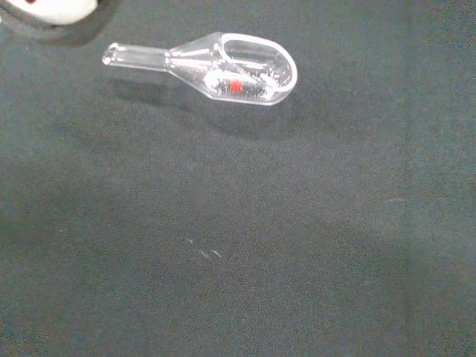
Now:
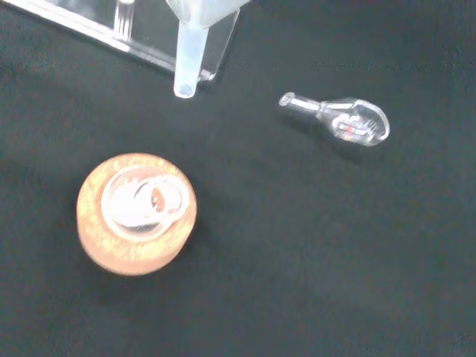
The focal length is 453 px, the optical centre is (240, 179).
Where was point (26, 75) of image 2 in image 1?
out of view
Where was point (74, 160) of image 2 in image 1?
out of view
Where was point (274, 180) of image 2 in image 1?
[95, 193]
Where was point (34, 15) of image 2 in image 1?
out of view
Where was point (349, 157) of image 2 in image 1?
[237, 129]
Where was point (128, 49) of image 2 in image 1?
out of view
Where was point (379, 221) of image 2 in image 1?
[293, 229]
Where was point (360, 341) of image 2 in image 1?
out of view
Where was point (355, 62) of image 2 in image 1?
out of view
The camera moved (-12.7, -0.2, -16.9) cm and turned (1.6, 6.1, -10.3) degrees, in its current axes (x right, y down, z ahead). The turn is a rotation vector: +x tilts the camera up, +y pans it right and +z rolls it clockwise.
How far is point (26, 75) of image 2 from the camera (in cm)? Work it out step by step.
Match in image 1: out of view, so can't triangulate
Depth ~ 35.7 cm
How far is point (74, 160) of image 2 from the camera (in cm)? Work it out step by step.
Match in image 1: out of view, so can't triangulate
Depth ~ 34.0 cm
